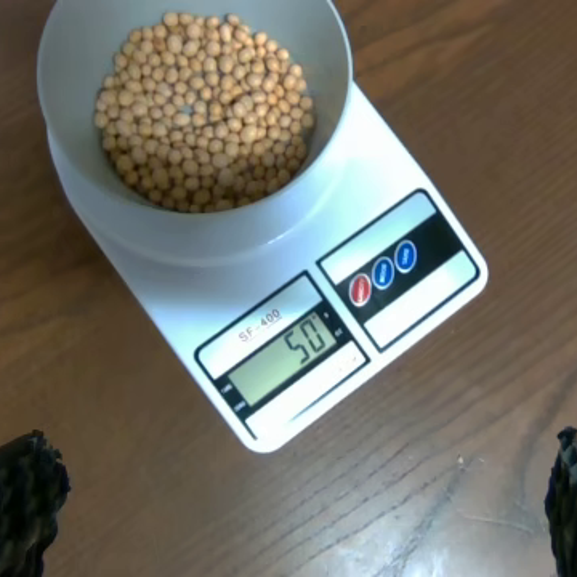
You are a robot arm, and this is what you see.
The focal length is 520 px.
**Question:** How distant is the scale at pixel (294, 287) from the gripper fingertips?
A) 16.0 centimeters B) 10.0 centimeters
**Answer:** A)

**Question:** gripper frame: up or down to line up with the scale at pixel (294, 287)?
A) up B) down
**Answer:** B)

